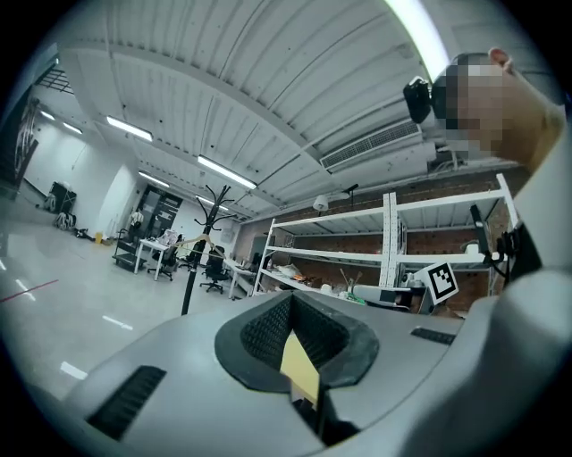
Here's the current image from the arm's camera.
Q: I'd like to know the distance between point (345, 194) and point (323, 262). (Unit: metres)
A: 1.17 m.
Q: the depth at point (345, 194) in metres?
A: 1.57 m.
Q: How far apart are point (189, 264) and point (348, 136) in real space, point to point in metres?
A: 6.03 m.
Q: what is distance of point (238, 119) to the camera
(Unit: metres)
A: 1.57 m.
